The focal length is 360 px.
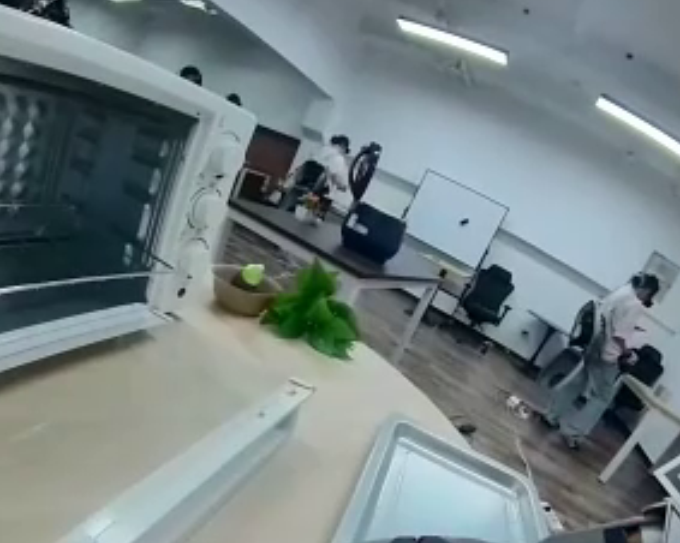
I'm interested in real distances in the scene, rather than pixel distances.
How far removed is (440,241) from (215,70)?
359.0 centimetres

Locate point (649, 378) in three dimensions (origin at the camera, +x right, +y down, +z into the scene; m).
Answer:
(3.794, 1.138, 3.311)

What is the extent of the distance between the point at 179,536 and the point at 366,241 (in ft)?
4.89

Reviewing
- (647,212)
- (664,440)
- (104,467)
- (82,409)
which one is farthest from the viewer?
(647,212)

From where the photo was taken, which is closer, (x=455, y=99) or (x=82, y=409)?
(x=82, y=409)

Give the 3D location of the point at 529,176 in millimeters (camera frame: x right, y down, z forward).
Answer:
(2332, -1306, 4272)

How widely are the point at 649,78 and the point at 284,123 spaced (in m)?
4.49

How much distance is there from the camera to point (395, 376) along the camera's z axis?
579mm

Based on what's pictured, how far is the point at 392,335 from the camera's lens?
315.4 centimetres

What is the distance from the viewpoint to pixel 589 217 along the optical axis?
13.006 feet

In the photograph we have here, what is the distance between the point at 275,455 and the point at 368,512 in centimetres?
10.2

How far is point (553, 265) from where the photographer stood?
4.14 metres

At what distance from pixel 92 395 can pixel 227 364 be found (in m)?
0.16

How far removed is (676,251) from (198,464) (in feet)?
17.81

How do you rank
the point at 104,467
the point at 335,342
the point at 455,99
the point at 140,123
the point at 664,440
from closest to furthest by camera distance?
1. the point at 104,467
2. the point at 140,123
3. the point at 335,342
4. the point at 664,440
5. the point at 455,99

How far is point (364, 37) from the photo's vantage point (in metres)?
4.97

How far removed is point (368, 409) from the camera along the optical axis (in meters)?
0.45

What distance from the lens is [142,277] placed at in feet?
1.35

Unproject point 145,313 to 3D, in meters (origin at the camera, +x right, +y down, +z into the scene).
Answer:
(-0.221, 0.039, 0.400)

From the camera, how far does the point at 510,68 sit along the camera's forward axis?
395.6 centimetres

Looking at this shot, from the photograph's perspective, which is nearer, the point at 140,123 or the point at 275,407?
the point at 275,407

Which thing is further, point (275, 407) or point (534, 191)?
point (534, 191)

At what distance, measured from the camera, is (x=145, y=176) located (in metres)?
0.40
